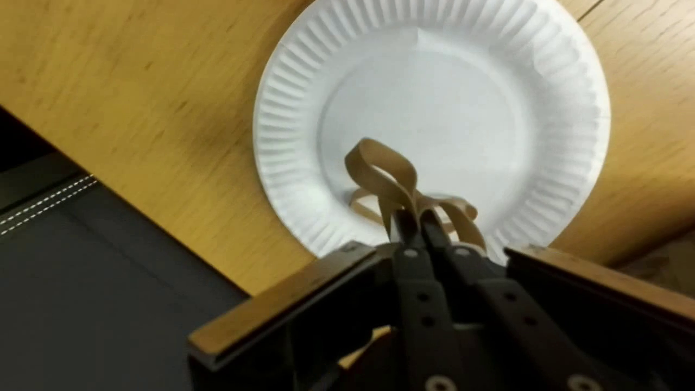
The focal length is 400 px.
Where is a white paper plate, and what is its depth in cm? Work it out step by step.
Location: (459, 79)
Edge pixels: (253, 131), (608, 131)
Apparent size = 608 − 253 = 355 px
Physical size ≈ 22.3 cm
Distance = focal length × physical size ÷ apparent size = 400 × 22.3 ÷ 355 = 25.1 cm
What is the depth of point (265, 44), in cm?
26.4
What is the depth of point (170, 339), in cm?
33.6
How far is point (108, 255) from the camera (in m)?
0.34
